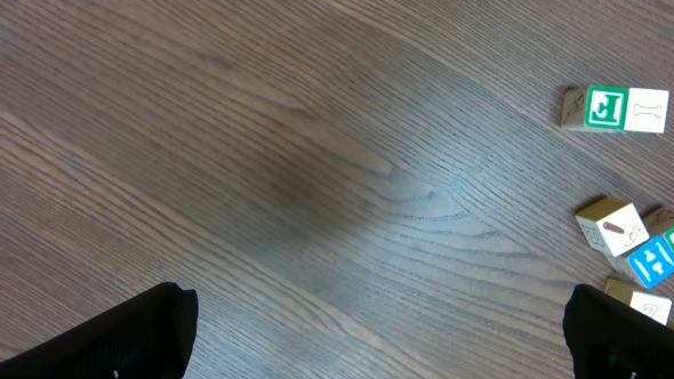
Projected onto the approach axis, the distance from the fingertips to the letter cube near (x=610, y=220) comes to sixteen centimetres.
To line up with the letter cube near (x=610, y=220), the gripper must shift right.
